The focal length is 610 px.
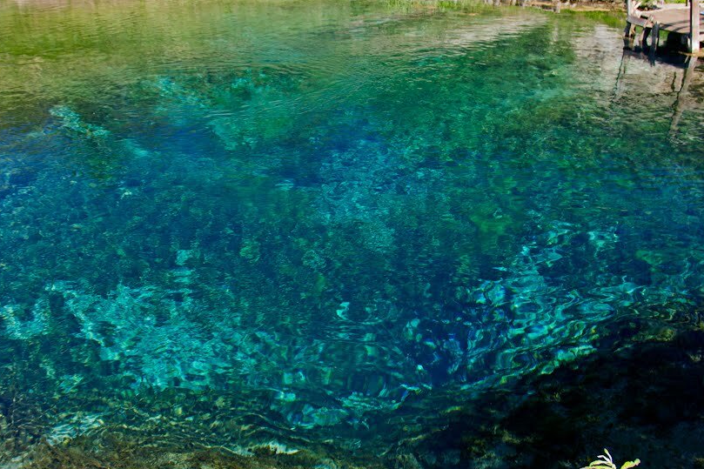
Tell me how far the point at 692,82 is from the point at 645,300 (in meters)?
12.4

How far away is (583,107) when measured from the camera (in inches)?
678

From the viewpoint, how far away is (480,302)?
32.2 feet

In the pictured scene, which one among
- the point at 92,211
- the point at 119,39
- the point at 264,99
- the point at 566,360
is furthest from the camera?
the point at 119,39

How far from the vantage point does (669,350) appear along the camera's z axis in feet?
27.8

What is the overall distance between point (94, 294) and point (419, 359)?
219 inches

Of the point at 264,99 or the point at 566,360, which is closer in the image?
the point at 566,360

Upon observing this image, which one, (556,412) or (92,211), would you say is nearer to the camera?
(556,412)

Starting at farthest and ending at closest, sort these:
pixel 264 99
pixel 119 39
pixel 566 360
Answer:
pixel 119 39 → pixel 264 99 → pixel 566 360

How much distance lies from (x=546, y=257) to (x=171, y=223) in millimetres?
7219

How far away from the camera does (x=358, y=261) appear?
10.8m

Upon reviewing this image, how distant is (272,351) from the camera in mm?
8915

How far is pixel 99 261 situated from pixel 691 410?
9.53 m

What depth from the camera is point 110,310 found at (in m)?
9.77

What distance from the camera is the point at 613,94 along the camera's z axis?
1816cm

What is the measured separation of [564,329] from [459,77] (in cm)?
1279

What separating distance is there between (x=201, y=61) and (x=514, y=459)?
63.8ft

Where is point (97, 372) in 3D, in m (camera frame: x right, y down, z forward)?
(-3.61, 1.96, 8.52)

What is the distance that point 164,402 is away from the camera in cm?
802

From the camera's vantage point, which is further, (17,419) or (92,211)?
(92,211)

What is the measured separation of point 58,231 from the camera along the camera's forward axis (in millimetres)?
11855

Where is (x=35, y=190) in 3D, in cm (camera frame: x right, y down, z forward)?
(-705, -97, 1327)

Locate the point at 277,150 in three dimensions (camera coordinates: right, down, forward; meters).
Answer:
(-1.89, -2.13, 15.19)
